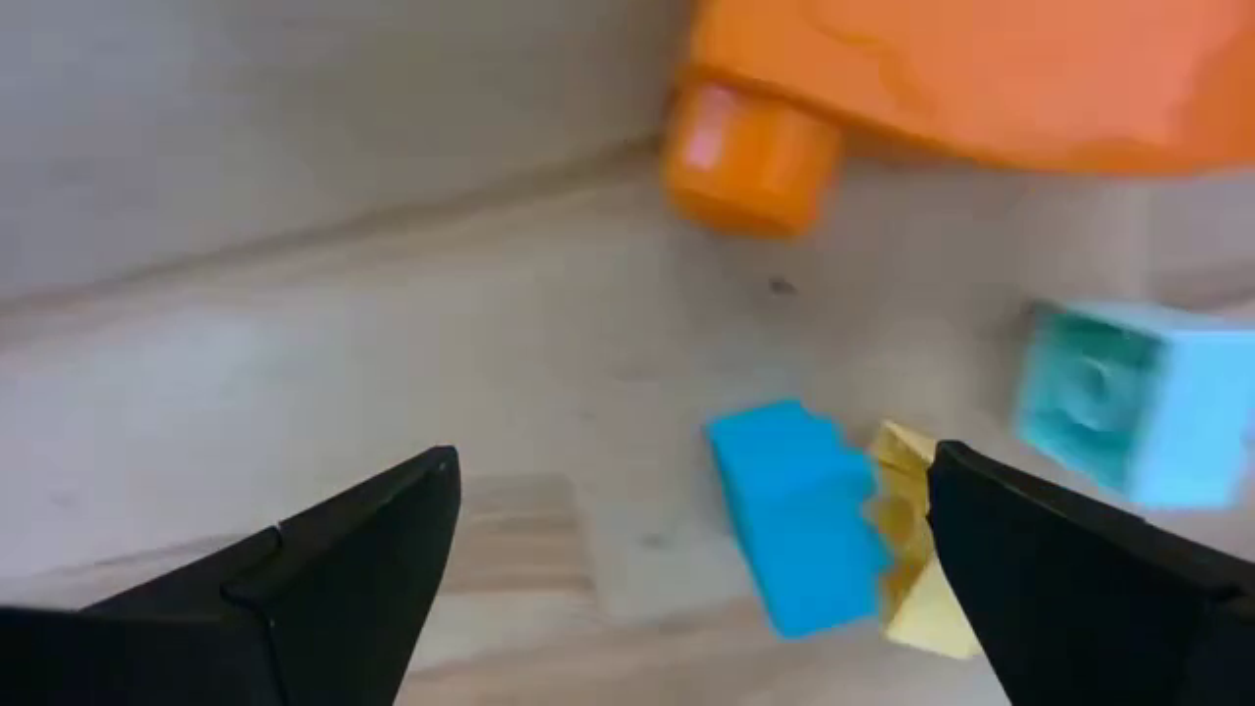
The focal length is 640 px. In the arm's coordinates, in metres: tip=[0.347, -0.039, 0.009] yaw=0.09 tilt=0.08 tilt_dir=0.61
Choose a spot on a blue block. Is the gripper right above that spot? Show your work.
Blue block: pixel (797, 514)
Going straight down, the gripper lands at: (673, 415)
Gap right in the image ≈ 0.017 m
Gap up in the image ≈ -0.006 m
Image right, in the arm's axes = (cos(yaw), sin(yaw)) = (cos(0.09), sin(0.09)) = (0.996, 0.090)
Image up, in the arm's axes = (-sin(yaw), cos(yaw)) = (-0.090, 0.996)
Move = gap right * image right + gap up * image up = 0.017 * (0.996, 0.090) + (-0.006) * (-0.090, 0.996) = (0.017, -0.004) m
Target = tip + move = (0.347, -0.039) + (0.017, -0.004) = (0.364, -0.043) m
Distance to move = sqrt(0.017^2 + (-0.004)^2) = 0.017 m
Lined up (within 0.02 m)? 0.017 < 0.02, so yes
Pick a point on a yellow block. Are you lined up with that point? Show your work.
Yellow block: pixel (916, 569)
Going straight down, the gripper lands at: (673, 415)
Gap right in the image ≈ 0.039 m
Gap up in the image ≈ -0.018 m
Image right, in the arm's axes = (cos(yaw), sin(yaw)) = (cos(0.09), sin(0.09)) = (0.996, 0.090)
Image up, in the arm's axes = (-sin(yaw), cos(yaw)) = (-0.090, 0.996)
Move = gap right * image right + gap up * image up = 0.039 * (0.996, 0.090) + (-0.018) * (-0.090, 0.996) = (0.040, -0.014) m
Target = tip + move = (0.347, -0.039) + (0.040, -0.014) = (0.387, -0.053) m
Distance to move = sqrt(0.040^2 + (-0.014)^2) = 0.042 m
Lined up (within 0.02 m)? 0.042 >= 0.02, so no
